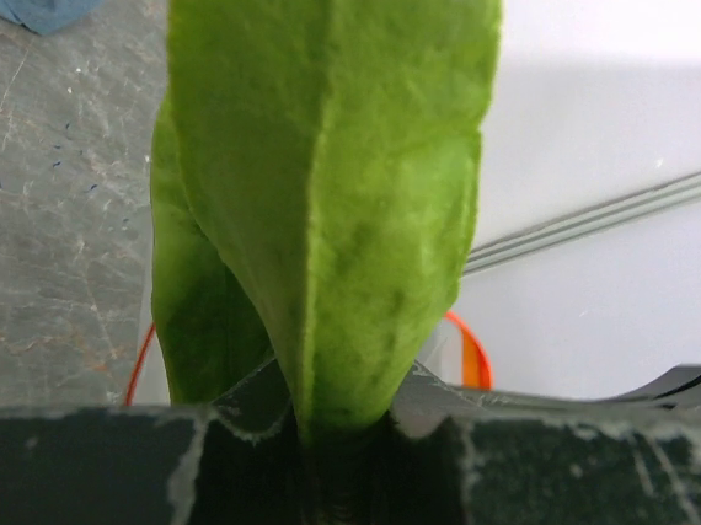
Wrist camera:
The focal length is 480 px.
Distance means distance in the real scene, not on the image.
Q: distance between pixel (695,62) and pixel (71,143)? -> About 747 mm, straight-line.
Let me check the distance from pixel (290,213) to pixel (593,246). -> Roughly 912 mm in a straight line.
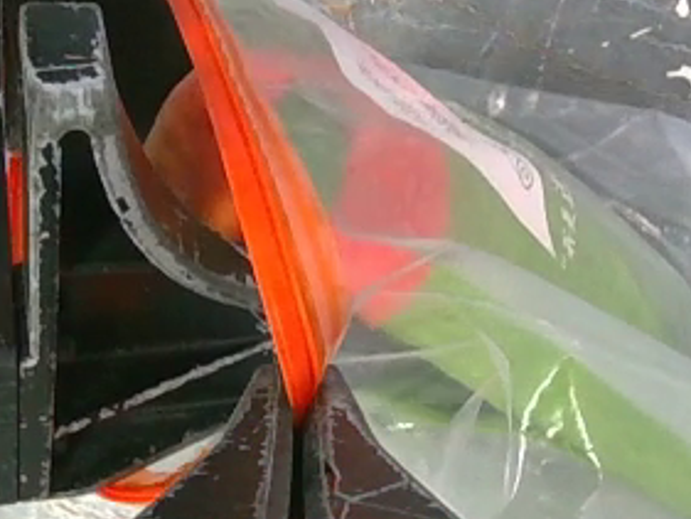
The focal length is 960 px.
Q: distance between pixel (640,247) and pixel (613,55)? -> About 72 mm, straight-line.
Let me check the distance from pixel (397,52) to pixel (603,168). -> Roughly 91 mm in a straight line.
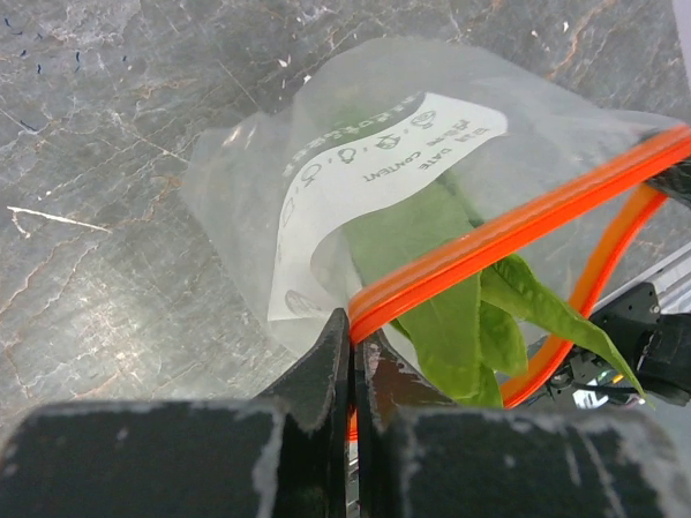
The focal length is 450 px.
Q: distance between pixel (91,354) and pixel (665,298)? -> About 672 mm, straight-line.
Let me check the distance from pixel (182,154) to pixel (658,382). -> Roughly 497 mm in a straight line.
